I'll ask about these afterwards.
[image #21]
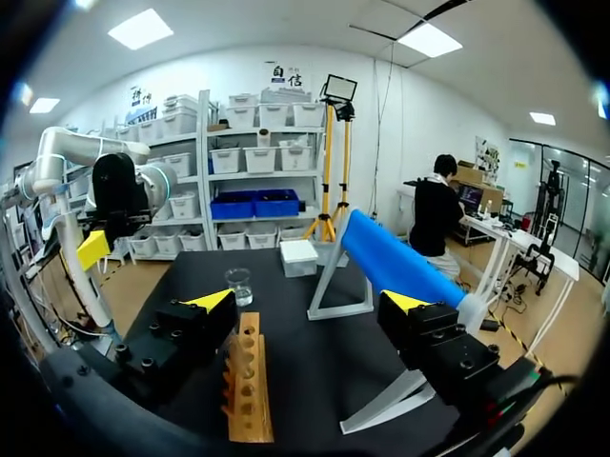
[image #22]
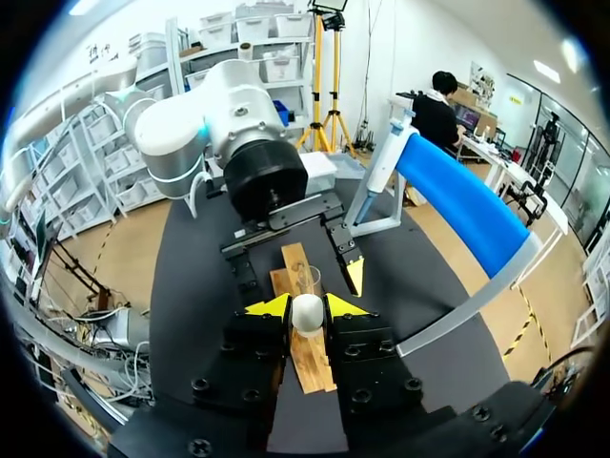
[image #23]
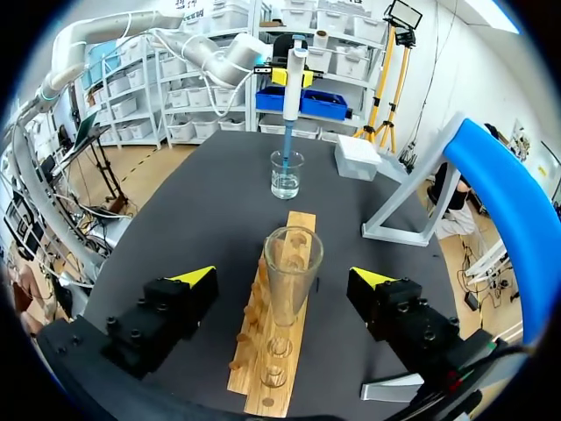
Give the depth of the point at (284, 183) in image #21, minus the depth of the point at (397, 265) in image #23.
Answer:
2.11 metres
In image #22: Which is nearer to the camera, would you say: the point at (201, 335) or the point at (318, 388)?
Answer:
the point at (318, 388)
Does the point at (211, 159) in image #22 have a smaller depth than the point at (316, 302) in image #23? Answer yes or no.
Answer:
no
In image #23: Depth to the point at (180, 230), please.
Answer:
0.31 metres
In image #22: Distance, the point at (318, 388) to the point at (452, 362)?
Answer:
0.25 metres
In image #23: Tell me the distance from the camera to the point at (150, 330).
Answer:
0.05 metres
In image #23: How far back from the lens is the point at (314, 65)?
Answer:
1.21 metres
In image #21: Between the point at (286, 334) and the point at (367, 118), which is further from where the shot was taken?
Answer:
the point at (367, 118)
